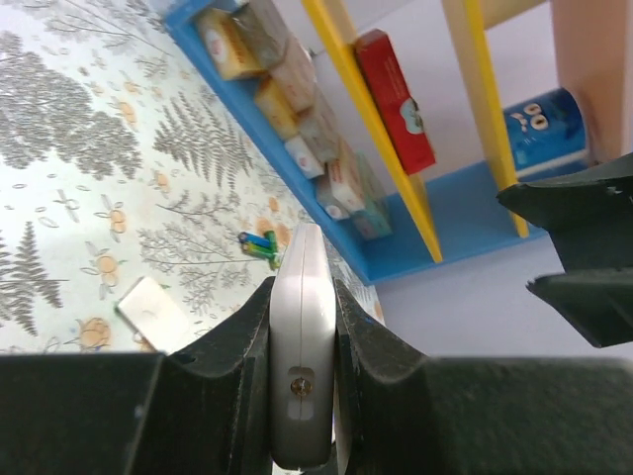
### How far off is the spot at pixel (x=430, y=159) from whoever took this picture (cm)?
53.4 centimeters

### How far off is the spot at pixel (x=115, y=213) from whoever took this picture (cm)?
26.0 centimeters

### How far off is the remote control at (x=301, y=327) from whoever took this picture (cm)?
9.2 centimeters

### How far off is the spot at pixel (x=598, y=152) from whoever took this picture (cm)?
52.2 centimeters

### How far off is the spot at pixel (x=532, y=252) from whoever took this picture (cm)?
69.2 centimeters

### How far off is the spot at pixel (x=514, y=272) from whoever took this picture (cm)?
70.2 centimeters

